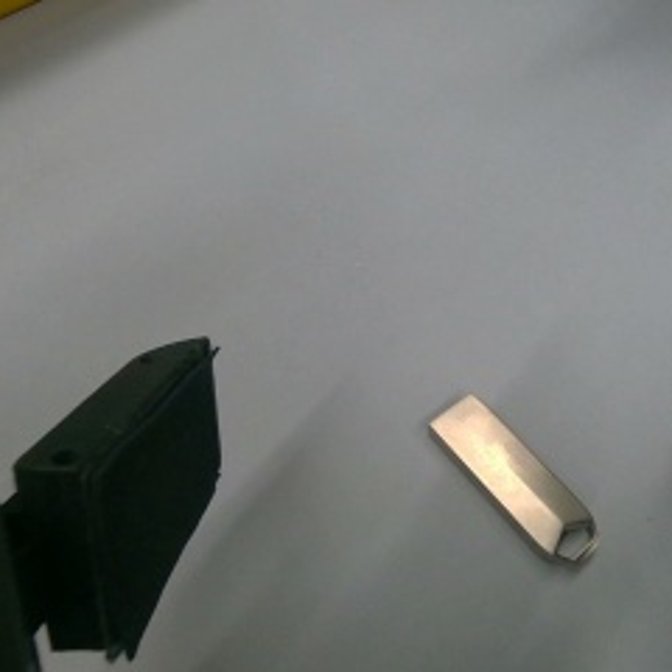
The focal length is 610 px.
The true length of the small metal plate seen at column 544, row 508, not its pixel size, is 3.9 centimeters.
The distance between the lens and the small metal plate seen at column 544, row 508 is 11.6 centimeters.
